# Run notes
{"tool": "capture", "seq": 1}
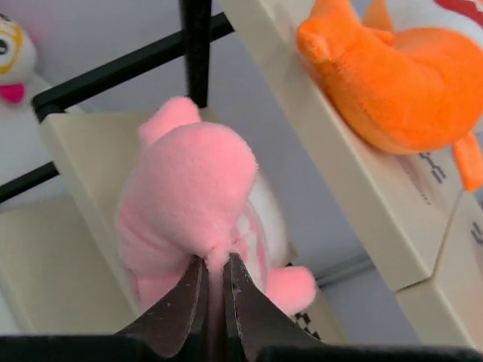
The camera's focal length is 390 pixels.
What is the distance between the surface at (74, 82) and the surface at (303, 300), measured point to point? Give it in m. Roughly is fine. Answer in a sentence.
The actual distance between the surface at (74, 82) and the surface at (303, 300) is close to 0.28 metres.
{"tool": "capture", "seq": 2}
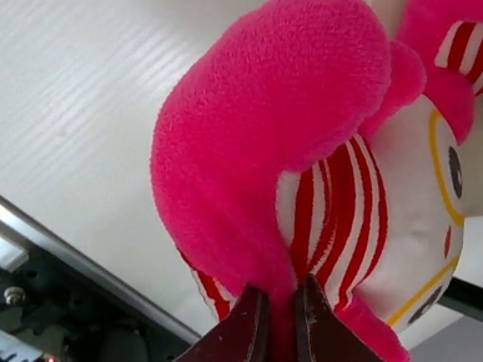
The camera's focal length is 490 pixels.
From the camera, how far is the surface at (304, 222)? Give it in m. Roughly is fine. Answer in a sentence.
The surface at (304, 222) sits 0.13 metres from the camera.
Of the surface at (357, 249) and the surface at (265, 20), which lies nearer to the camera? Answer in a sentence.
When the surface at (357, 249) and the surface at (265, 20) are compared by distance to the camera, the closer is the surface at (265, 20).
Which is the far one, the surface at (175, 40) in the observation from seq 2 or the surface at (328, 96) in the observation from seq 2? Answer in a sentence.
Between the surface at (328, 96) in the observation from seq 2 and the surface at (175, 40) in the observation from seq 2, the one that lies farther from the camera is the surface at (175, 40) in the observation from seq 2.
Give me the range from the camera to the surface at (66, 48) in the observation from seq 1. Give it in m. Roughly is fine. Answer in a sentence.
Along the camera's viewing axis, the surface at (66, 48) in the observation from seq 1 is 0.63 metres out.
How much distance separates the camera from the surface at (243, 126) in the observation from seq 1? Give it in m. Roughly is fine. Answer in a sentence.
The camera is separated from the surface at (243, 126) in the observation from seq 1 by 0.70 metres.
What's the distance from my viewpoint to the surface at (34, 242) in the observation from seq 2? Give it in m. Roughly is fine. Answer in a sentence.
Seen from the camera, the surface at (34, 242) in the observation from seq 2 lies at a depth of 0.34 metres.
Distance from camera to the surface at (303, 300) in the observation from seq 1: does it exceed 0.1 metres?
Yes.
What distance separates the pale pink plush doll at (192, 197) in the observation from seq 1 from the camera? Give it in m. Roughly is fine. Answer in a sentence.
Seen from the camera, the pale pink plush doll at (192, 197) in the observation from seq 1 lies at a depth of 0.14 metres.
